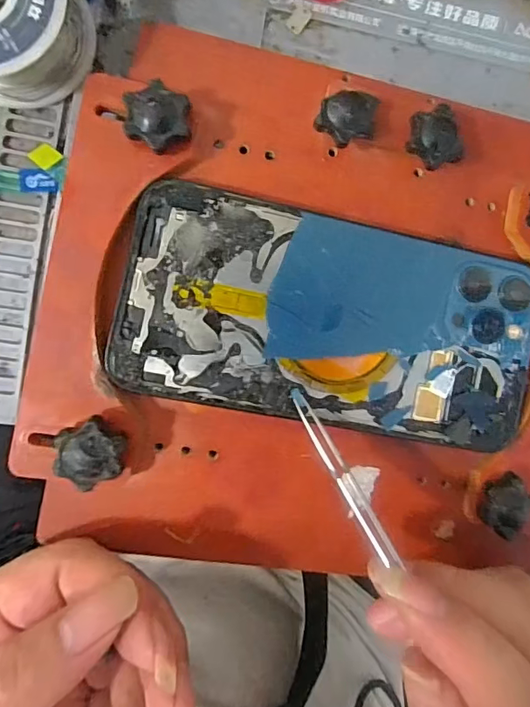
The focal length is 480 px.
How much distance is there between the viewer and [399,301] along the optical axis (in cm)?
18.3

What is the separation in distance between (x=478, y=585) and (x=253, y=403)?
0.314 feet

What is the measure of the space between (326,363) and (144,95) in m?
0.114

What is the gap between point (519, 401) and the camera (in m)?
0.191

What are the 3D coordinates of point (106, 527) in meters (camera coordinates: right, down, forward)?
(-0.057, 0.062, 0.196)

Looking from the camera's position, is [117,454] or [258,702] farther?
[258,702]

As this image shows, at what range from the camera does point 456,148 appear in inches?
6.57

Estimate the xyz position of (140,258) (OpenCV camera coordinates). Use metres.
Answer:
(-0.044, -0.035, 0.177)

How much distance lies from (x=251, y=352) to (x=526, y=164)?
0.458 feet

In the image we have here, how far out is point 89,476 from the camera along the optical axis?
0.174m

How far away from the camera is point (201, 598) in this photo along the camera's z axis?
0.342 metres

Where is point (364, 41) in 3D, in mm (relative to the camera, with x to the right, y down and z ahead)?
(42, -132, 186)

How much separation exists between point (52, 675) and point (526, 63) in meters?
0.277

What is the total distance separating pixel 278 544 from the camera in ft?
0.655

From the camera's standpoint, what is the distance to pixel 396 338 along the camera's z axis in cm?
18.4

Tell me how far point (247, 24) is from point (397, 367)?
0.498 feet

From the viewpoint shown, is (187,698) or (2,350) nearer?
(187,698)

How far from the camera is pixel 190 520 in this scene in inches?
7.78

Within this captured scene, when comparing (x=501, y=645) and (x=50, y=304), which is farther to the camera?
(x=50, y=304)

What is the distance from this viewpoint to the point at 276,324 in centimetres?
18.1

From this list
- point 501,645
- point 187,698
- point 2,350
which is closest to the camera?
point 501,645

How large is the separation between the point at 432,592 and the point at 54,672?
0.356ft

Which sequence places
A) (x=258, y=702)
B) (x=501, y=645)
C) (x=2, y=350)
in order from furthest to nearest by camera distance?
1. (x=258, y=702)
2. (x=2, y=350)
3. (x=501, y=645)
